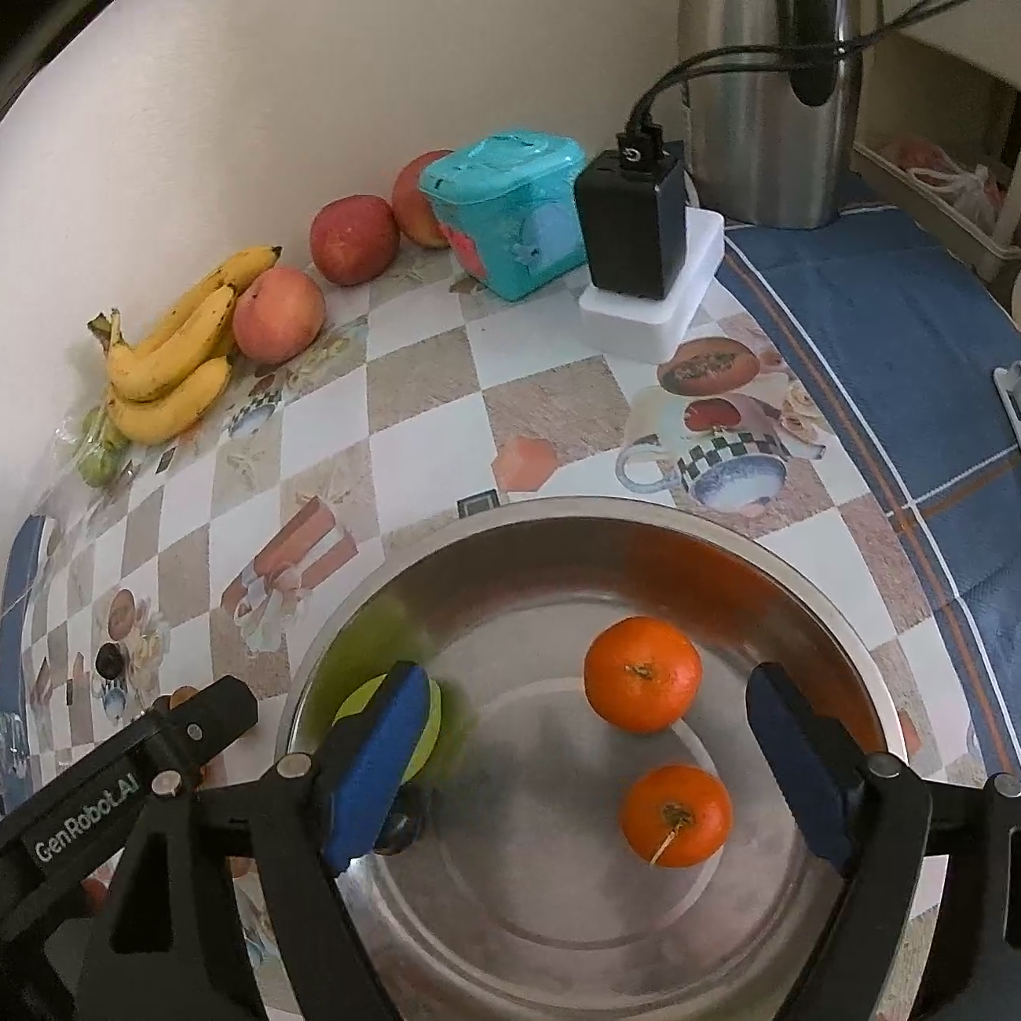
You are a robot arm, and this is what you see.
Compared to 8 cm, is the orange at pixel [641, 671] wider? No
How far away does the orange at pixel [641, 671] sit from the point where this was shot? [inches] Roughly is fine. Looks like 6 in.
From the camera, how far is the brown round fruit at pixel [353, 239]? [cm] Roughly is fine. I'd say 27 cm.
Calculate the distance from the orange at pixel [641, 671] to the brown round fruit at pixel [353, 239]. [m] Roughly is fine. About 0.34 m, straight-line.
